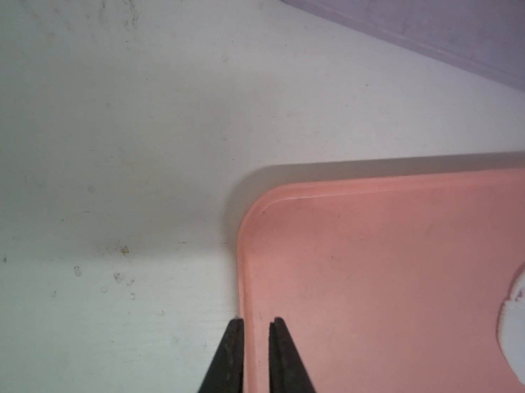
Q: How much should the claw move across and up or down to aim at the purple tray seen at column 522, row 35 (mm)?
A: Adjust 189 millimetres to the right and 107 millimetres up.
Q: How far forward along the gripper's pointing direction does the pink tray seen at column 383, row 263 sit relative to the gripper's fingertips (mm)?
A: 63 millimetres or so.
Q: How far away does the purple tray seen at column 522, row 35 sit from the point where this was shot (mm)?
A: Depth: 171 millimetres.
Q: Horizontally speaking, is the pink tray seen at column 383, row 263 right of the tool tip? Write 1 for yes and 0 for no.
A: 1
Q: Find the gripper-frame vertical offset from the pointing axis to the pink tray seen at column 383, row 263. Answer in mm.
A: The gripper's vertical error to the pink tray seen at column 383, row 263, expressed in its own frame, is 24 millimetres down.
